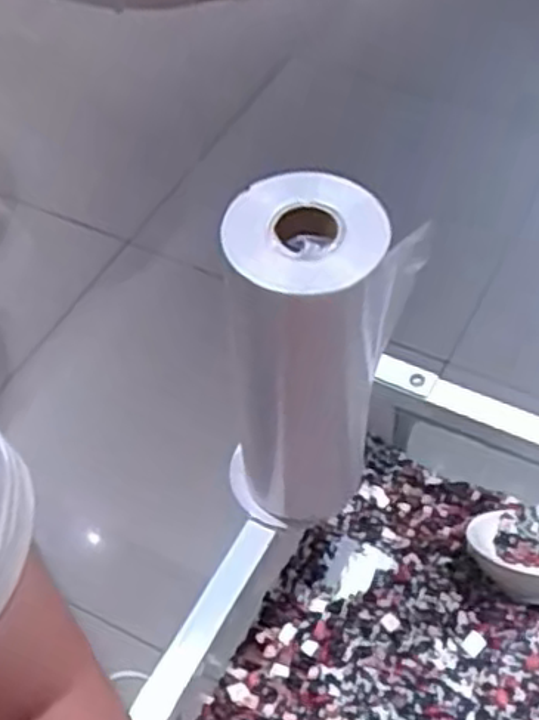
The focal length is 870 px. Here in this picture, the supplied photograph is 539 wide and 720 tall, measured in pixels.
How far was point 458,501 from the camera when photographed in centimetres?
75.7

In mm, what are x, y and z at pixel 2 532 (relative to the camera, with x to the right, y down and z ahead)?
(-98, 64, 316)

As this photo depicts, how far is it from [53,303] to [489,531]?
154.2cm

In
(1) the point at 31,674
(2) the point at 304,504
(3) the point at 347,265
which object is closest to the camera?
(1) the point at 31,674

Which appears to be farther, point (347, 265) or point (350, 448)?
point (350, 448)

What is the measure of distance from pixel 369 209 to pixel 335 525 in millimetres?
348

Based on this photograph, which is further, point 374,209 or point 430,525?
point 430,525

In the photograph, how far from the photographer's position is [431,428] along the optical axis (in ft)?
2.42

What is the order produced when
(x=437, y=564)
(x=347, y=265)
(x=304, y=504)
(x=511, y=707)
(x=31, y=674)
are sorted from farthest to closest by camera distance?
(x=437, y=564) → (x=304, y=504) → (x=511, y=707) → (x=347, y=265) → (x=31, y=674)

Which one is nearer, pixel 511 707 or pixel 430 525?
pixel 511 707

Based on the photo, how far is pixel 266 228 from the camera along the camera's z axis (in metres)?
0.46

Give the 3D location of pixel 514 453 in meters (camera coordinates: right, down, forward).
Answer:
(0.202, 0.077, 0.706)

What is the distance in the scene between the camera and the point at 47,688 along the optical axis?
34.7cm

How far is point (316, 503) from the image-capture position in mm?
633

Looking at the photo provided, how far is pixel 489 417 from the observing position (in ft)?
2.27

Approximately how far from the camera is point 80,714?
0.35 m

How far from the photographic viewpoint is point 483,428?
0.70m

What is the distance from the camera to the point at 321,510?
634 millimetres

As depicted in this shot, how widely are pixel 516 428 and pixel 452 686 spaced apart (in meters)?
0.21

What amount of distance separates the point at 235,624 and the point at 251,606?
0.02 metres

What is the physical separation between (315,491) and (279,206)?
9.45 inches

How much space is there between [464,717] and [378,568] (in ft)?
0.52

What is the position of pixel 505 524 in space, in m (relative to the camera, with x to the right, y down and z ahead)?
(0.197, 0.137, 0.711)
